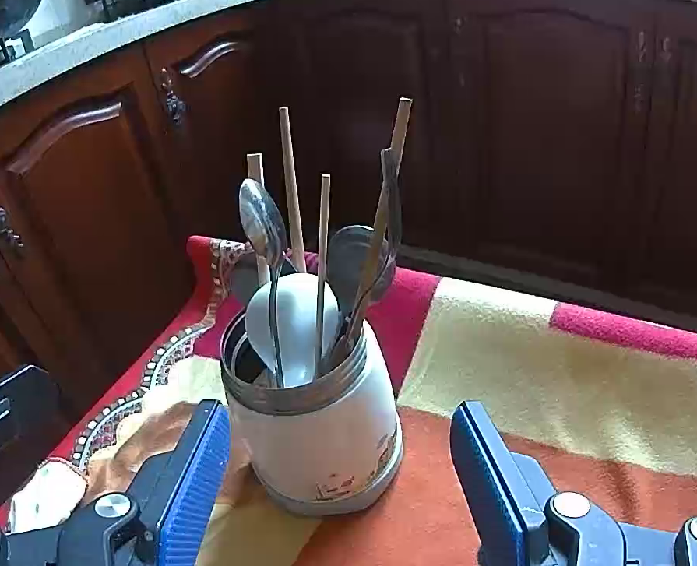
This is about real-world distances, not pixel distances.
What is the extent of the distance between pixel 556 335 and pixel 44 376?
0.322 metres

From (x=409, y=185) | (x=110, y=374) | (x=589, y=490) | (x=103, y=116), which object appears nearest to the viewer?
(x=589, y=490)

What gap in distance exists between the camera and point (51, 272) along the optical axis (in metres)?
0.699

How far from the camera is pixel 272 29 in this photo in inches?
39.96

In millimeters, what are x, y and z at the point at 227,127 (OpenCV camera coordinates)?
(-261, -340, 988)

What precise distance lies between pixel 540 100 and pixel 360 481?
83.5 centimetres

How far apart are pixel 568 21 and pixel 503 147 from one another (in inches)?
12.41

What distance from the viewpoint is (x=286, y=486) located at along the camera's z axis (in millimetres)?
278

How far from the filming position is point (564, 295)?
109.2cm

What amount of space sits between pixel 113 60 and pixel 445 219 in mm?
830

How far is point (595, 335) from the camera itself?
0.319 metres

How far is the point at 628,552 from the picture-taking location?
64 mm

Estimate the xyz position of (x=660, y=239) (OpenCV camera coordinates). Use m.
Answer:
(0.663, -0.094, 0.866)

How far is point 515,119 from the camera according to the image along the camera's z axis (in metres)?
0.904

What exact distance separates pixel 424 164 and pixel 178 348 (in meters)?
0.801

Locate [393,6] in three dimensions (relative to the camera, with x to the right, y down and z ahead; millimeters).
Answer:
(97, -568, 870)

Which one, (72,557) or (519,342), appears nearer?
(72,557)

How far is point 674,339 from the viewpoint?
294 millimetres

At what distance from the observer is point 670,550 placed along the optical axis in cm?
6.4

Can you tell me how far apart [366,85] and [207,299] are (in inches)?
28.46

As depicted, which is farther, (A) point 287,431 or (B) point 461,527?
(B) point 461,527

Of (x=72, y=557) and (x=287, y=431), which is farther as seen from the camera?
(x=287, y=431)

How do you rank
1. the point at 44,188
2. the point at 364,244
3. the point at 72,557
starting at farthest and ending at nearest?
the point at 44,188, the point at 364,244, the point at 72,557
